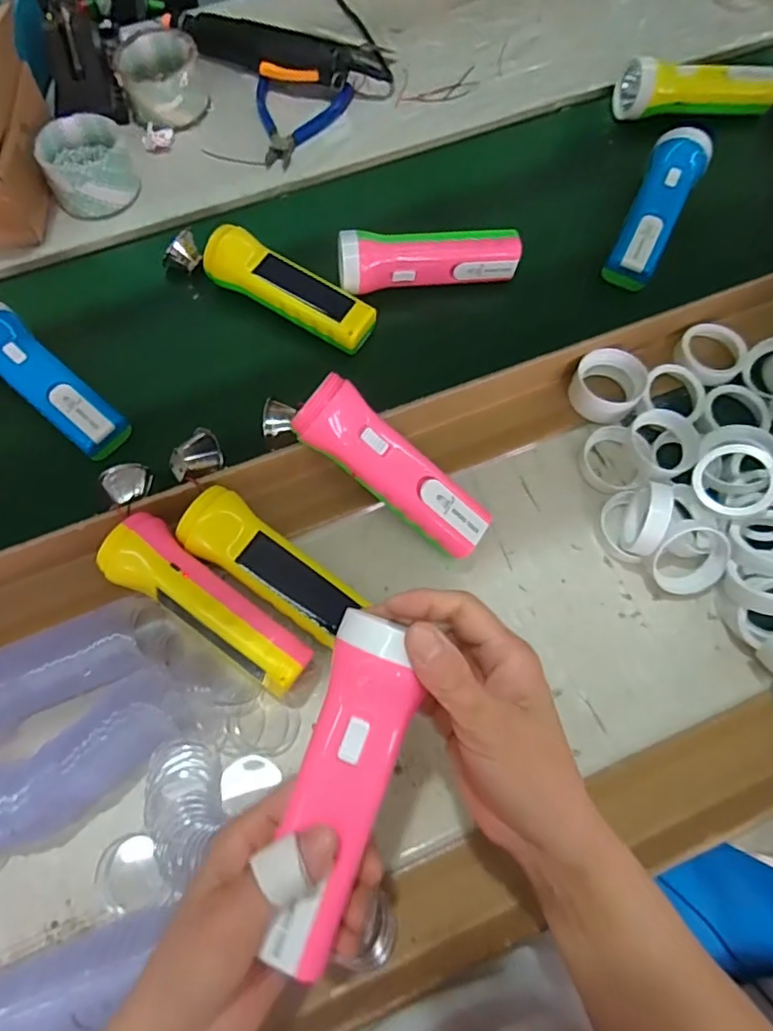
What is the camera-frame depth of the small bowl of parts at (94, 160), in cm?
55.9
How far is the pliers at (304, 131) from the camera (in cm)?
60.6
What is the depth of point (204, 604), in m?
0.364
